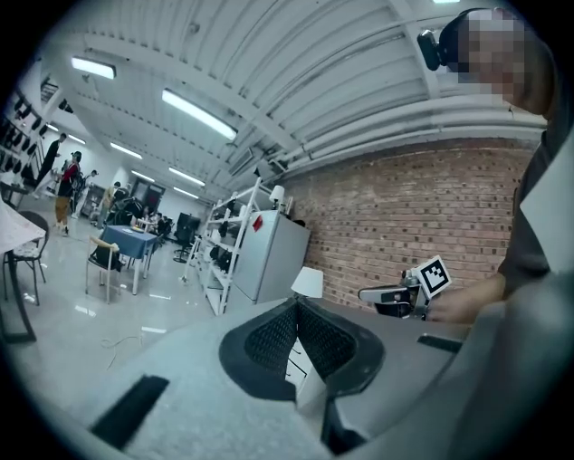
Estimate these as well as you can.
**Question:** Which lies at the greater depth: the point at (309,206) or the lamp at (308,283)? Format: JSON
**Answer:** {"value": "point at (309,206)"}

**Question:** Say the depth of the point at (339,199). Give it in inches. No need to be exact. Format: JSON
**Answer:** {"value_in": 60}

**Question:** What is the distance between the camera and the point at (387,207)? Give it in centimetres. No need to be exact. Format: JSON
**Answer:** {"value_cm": 107}

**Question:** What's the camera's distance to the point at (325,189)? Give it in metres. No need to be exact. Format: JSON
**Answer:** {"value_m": 1.71}

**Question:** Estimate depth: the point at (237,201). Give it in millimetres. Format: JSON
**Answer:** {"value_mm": 2401}

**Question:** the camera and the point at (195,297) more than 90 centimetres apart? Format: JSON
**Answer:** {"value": true}

